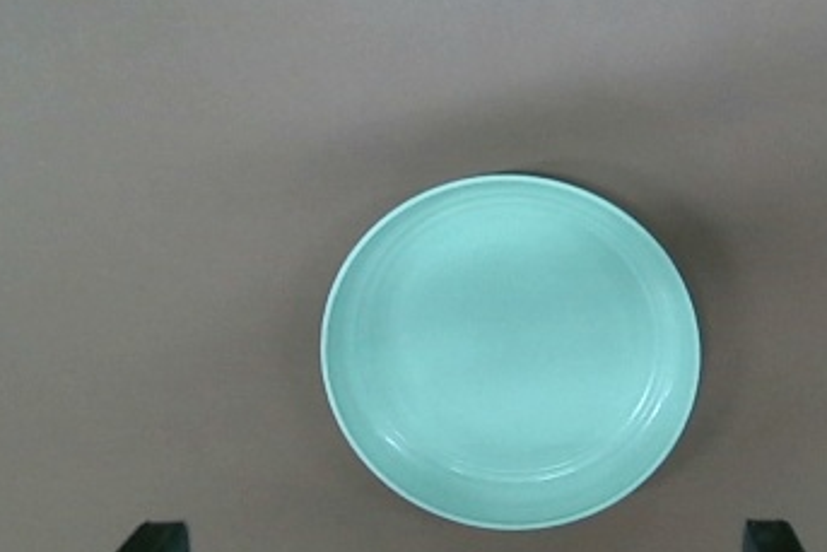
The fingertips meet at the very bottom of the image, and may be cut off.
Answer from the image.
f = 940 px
<question>How far is the green plate @ (512, 350) from where the fingertips are, in m?</question>
<answer>0.339</answer>
